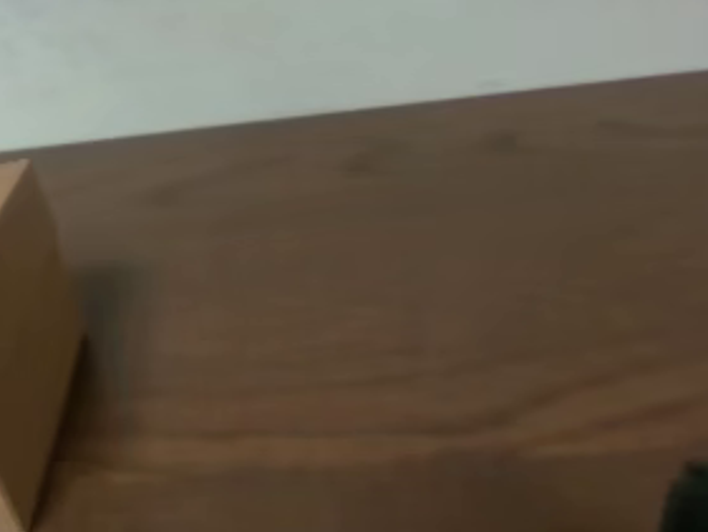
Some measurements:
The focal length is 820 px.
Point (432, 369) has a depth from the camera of 0.370 meters.
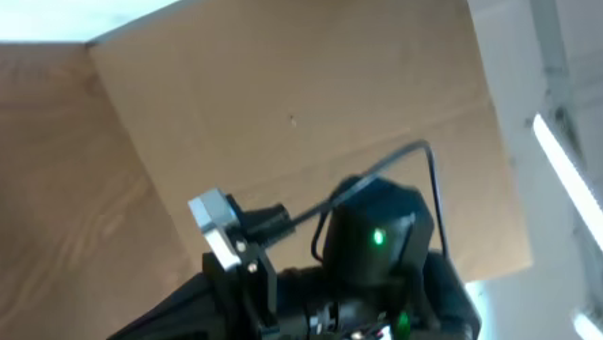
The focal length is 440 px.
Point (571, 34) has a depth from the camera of 2.697 meters.
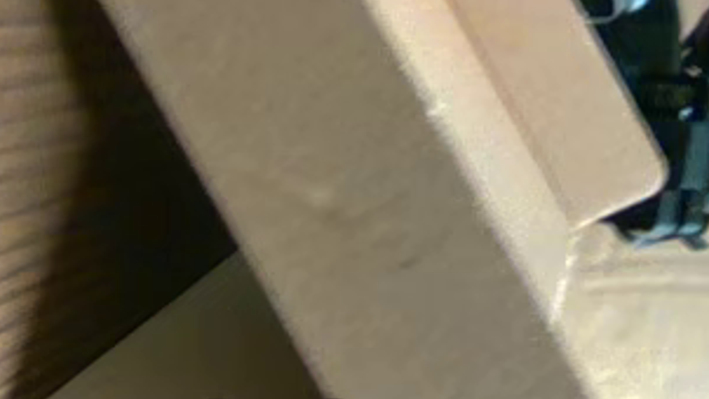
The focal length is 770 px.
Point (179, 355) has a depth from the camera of 0.185 meters.
